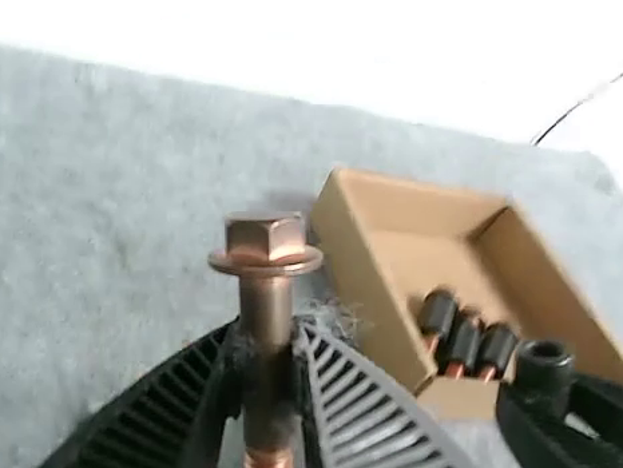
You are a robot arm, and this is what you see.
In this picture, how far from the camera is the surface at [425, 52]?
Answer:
~0.560 metres.
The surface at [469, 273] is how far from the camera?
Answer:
~0.433 metres.
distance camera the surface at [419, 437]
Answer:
~0.089 metres.
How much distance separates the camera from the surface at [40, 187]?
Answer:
~0.316 metres.
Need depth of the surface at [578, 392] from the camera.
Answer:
~0.216 metres.
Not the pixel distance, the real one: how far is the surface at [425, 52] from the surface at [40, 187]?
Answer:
~0.374 metres.
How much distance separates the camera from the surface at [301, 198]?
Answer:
~0.416 metres.
